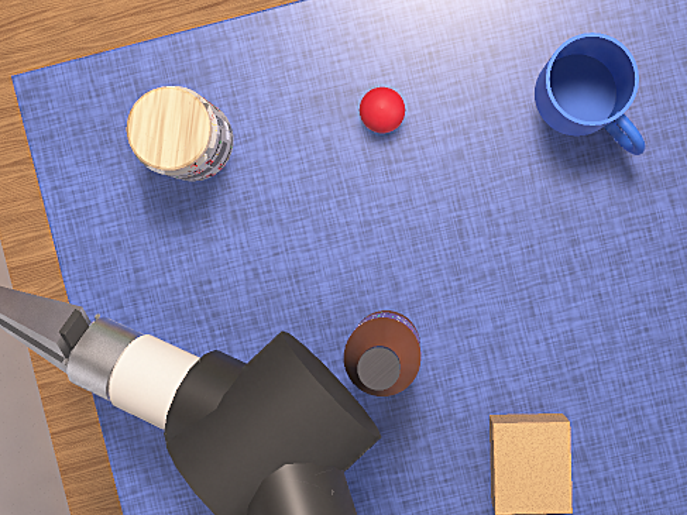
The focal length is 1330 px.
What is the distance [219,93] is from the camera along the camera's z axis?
1.17 m

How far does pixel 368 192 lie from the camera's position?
116.5cm

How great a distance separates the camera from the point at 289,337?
1.00m

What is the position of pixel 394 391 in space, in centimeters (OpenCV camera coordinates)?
(3.9, 10.3, 101.8)

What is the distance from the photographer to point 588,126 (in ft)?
3.48

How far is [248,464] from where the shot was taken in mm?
944

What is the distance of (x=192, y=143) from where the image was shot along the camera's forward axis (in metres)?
1.05

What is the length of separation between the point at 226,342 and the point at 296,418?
0.802 ft

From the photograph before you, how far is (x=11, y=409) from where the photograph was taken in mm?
1741

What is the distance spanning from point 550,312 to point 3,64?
1.02 metres

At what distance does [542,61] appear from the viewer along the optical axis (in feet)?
3.79

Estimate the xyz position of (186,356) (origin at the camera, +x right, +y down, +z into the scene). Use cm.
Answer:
(-11.9, 7.5, 101.6)

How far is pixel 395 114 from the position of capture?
44.40 inches

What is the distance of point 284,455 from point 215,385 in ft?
0.26

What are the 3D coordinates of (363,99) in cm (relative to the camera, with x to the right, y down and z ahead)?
(1.7, -13.6, 113.6)
